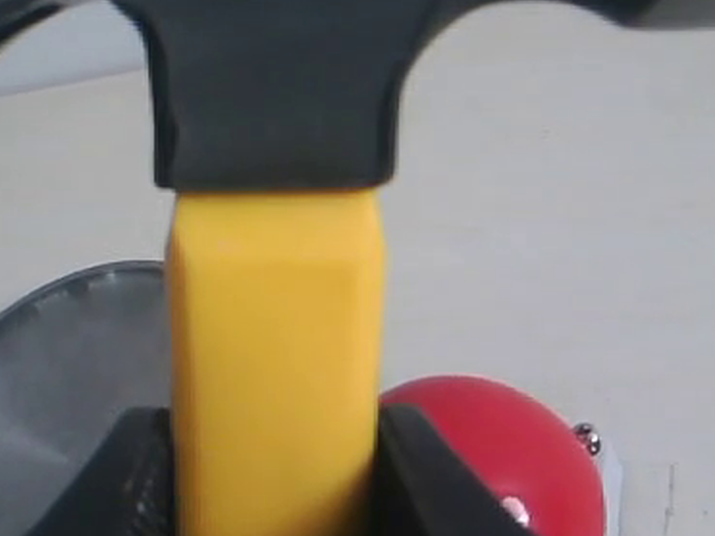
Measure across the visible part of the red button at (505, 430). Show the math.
Actual size ≈ 7.6 cm
Endpoints: (443, 374), (620, 532)
Size in pixels = √((620 − 443)² + (532 − 374)²) = 237 px
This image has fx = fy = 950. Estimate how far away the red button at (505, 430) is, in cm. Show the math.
Distance from the camera = focal length × actual size / size in pixels = 950 × 7.6 / 237 = 30.5 cm
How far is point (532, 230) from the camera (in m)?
0.416
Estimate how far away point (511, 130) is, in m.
0.460
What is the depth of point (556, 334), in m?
0.378
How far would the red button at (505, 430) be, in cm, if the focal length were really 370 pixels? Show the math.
Distance from the camera = focal length × actual size / size in pixels = 370 × 7.6 / 237 = 11.9 cm
